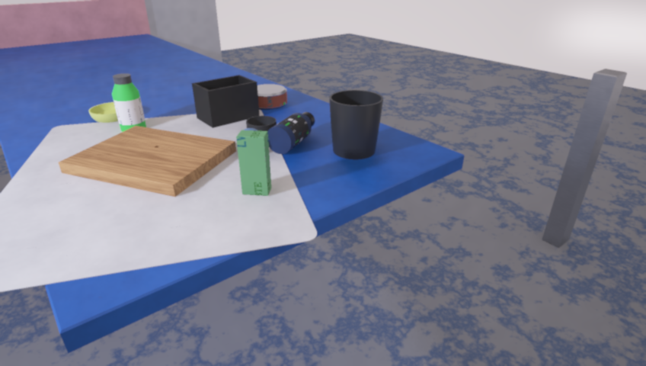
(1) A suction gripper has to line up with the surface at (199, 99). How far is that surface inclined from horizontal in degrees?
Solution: About 90°.
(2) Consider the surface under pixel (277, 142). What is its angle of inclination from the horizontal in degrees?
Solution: About 90°.
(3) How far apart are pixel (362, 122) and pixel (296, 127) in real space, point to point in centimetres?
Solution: About 11.8 centimetres.
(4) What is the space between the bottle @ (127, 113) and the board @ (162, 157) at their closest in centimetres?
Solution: About 1.8 centimetres.
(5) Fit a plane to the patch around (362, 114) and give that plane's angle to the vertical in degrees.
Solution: About 4°.
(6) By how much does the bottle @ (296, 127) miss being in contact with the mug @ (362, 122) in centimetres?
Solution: About 4.7 centimetres.
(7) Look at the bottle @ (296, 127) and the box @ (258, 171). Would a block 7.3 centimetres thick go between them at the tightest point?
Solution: Yes.
